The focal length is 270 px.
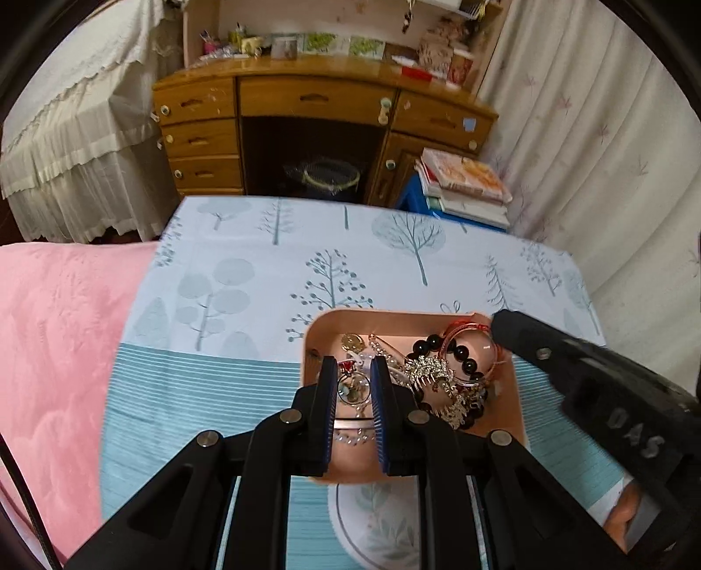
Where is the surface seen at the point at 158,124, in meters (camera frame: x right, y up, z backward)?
(-0.693, 0.629, -0.642)

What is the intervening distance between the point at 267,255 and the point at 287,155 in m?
1.041

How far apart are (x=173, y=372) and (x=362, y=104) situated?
841 millimetres

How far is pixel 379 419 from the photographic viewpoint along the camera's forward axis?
0.085 m

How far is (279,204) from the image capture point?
324 mm

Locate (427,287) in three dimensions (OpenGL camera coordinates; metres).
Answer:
(0.086, 0.011, -0.288)

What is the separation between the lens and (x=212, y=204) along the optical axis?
0.310 metres

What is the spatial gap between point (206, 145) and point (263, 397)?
37.88 inches

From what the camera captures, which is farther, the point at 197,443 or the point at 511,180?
the point at 511,180

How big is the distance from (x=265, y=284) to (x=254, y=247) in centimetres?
5.2

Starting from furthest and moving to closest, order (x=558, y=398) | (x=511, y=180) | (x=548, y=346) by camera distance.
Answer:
(x=511, y=180), (x=558, y=398), (x=548, y=346)

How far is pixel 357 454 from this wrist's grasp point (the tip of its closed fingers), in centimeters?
10.7

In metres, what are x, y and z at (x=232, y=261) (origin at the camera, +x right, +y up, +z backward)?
(-0.125, 0.039, -0.269)

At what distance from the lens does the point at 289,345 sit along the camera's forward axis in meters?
0.232

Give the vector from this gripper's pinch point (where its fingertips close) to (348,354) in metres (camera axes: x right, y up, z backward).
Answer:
(0.000, -0.014, -0.100)

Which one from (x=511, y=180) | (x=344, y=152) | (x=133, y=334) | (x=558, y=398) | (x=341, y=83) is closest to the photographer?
(x=133, y=334)

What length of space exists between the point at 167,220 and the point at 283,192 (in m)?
0.573

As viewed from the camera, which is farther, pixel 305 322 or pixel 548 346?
pixel 305 322

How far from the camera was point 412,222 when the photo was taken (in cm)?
34.0

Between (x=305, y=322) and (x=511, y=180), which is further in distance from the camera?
(x=511, y=180)

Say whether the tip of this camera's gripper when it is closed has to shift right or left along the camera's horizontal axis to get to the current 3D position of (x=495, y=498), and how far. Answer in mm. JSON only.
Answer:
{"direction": "right", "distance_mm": 38}

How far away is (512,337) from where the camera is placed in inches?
4.42

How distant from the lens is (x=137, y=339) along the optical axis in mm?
206

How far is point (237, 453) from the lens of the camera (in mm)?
65

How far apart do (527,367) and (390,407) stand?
25.7 cm

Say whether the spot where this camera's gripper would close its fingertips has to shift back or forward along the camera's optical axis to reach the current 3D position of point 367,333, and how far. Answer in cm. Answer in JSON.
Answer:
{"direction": "forward", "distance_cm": 10.9}

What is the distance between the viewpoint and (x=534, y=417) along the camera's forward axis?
8.72 inches
